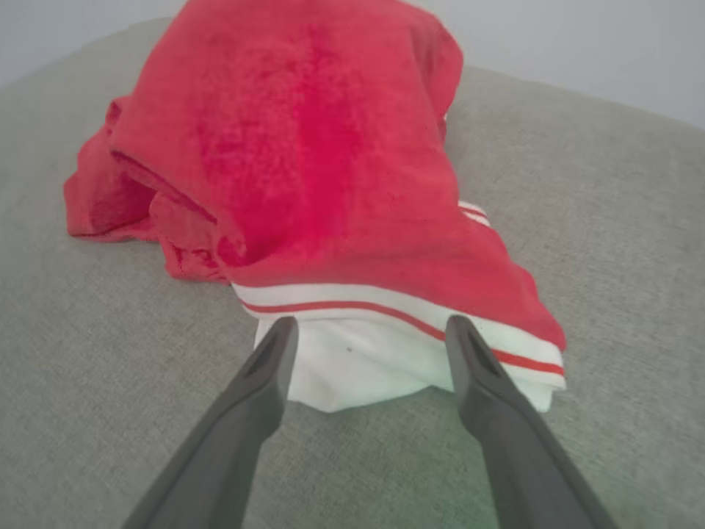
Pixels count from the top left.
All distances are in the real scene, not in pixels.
How far off is the spot at pixel x=620, y=373 from the spot at pixel x=40, y=475?

About 9.6 inches.

Is the distance from the camera to the spot at pixel x=80, y=292 greater than the distance to the spot at pixel x=40, y=475? Answer yes or no.

yes

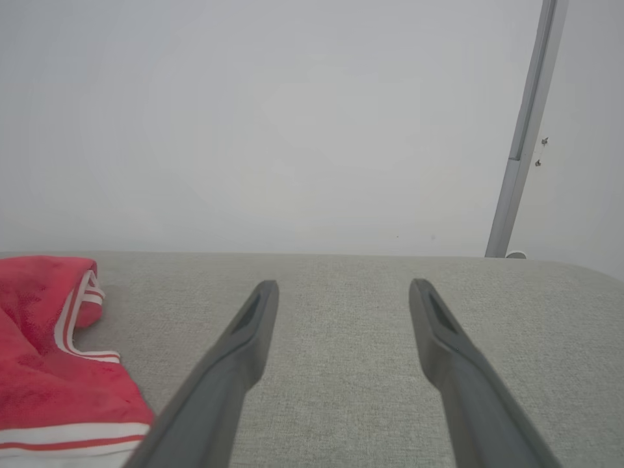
How far off is the spot at pixel x=437, y=67 from the spot at pixel x=581, y=59?

About 9.5 inches.

Is the distance from the camera to the spot at pixel x=437, y=67 greater than the distance to the spot at pixel x=345, y=443? Answer yes or no.

yes

